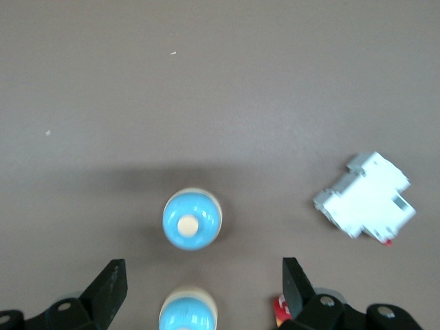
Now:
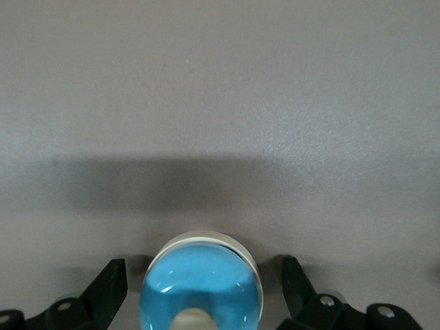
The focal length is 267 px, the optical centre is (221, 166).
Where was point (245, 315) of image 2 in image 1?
[213, 221]
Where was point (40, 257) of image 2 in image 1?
[109, 205]
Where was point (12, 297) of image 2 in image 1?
[96, 225]
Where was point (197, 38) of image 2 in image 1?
[186, 90]
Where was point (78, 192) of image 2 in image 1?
[127, 171]
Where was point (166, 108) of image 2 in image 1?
[171, 126]
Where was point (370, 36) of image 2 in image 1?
[272, 88]
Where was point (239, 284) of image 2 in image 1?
[208, 207]
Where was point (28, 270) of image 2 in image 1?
[103, 211]
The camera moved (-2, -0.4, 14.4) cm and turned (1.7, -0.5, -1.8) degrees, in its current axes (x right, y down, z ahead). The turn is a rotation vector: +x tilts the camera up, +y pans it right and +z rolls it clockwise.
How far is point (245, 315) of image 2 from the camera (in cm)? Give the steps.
Match in image 1: (213, 221)
Lens distortion: small
Without the rotation = (213, 221) rotated by (-1.7, 0.5, 1.8) degrees = (213, 229)
Parallax in y = 229 - 315 = -86 px
Pixels from centre = 229 - 166 = 63 px
Depth = (focal length * move down - pixels from centre * move ahead) / parallax = (267 * (-0.4) - 63 * 14.4) / (-86) = (-106.8 - 907.2) / (-86) = -1014 / (-86) = 11.8 cm
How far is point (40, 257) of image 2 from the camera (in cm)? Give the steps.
Match in image 1: (109, 205)
Lens distortion: small
Without the rotation = (109, 205) rotated by (-1.7, 0.5, 1.8) degrees = (110, 209)
Parallax in x = 110 - 40 = 70 px
Pixels from centre = 110 - 221 = -111 px
Depth = (focal length * move right - pixels from centre * move ahead) / parallax = (267 * (-2) - (-111) * 14.4) / 70 = (-534 - (-1598.4)) / 70 = 1064.4 / 70 = 15.2 cm
